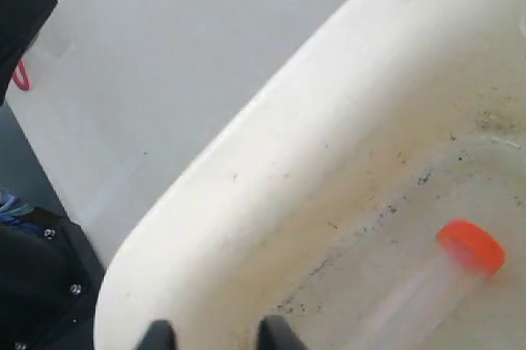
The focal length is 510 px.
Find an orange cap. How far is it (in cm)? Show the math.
Location: (467, 242)
Endpoints: (448, 222), (496, 270)
Span in pixels = sqrt((496 - 448)^2 + (270 - 222)^2) = 68 px
Actual span ≈ 3.8 cm
Distance = focal length * actual span / span in pixels = 510 * 3.8 / 68 = 28.5 cm
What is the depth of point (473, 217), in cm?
30.2
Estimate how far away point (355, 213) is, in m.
0.335
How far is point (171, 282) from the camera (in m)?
0.277
